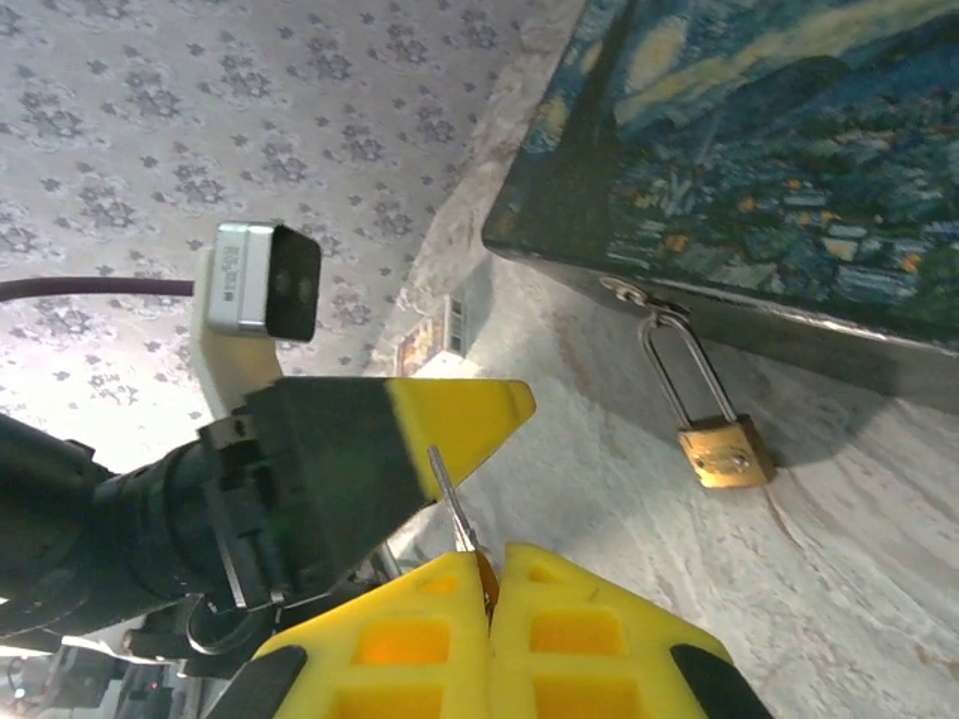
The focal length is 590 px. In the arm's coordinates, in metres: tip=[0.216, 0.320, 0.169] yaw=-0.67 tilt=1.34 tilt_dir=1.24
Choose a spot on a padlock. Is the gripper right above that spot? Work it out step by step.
Padlock: at (727, 453)
Where the gripper would land: (939, 696)
Error right in the picture ≈ -0.022 m
Error up in the picture ≈ 0.081 m
Picture right, in the arm's axes = (cos(yaw), sin(yaw)) = (cos(-0.67), sin(-0.67)) = (0.784, -0.621)
Picture up, in the arm's axes = (-sin(yaw), cos(yaw)) = (0.621, 0.784)
Move = error right × picture right + error up × picture up = -0.022 × (0.784, -0.621) + 0.081 × (0.621, 0.784) = (0.033, 0.077) m
Target = tip + move = (0.216, 0.320) + (0.033, 0.077) = (0.249, 0.397) m
Distance to move = √(0.033² + 0.077²) = 0.084 m
Lined up (within 0.02 m)? 0.084 ≥ 0.02, so no
